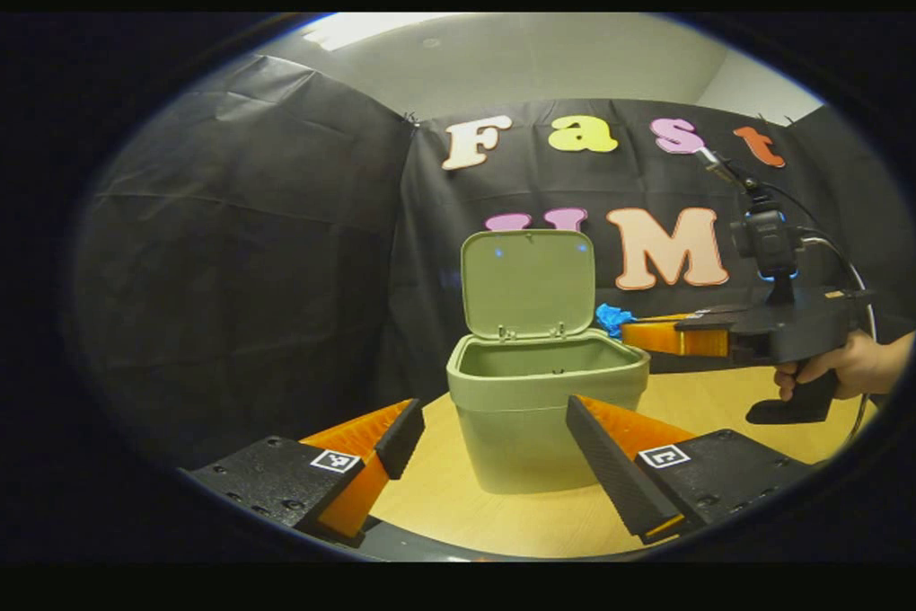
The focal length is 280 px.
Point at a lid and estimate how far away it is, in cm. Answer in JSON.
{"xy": [528, 266], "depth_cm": 40.4}
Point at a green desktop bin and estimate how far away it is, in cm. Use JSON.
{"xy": [532, 358], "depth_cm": 43.7}
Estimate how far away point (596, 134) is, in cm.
75.0
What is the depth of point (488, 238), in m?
0.393
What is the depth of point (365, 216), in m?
0.815
